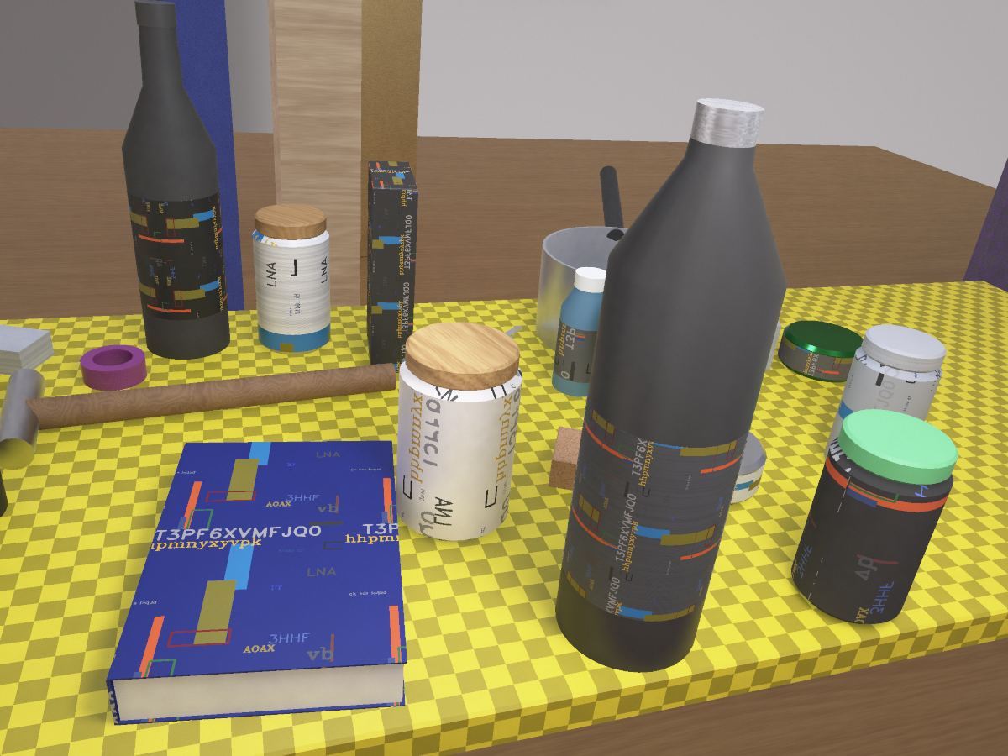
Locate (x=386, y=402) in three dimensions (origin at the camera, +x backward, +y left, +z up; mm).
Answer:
(-730, 103, -22)

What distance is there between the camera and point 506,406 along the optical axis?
530 mm

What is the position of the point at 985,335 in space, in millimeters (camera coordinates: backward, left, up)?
(-995, -579, 51)

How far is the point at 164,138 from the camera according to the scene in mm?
681

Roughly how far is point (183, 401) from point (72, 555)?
172 mm

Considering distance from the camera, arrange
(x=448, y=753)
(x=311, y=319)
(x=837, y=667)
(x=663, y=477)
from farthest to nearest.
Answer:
(x=311, y=319)
(x=837, y=667)
(x=448, y=753)
(x=663, y=477)

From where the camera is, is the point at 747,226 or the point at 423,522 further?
the point at 423,522

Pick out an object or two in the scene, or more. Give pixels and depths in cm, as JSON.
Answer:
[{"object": "can", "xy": [819, 349], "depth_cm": 83.1}]

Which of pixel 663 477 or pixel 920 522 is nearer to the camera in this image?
pixel 663 477

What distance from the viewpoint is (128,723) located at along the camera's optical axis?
0.421 meters

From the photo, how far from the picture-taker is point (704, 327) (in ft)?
1.241

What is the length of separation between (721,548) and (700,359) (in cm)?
24.9

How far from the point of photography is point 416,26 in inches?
110.83

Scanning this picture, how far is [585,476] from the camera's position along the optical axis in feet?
1.480

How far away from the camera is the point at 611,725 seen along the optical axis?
4.394 feet

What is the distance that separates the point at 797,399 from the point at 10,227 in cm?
319.9

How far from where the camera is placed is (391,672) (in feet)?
1.427

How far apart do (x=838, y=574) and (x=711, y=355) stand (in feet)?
0.716
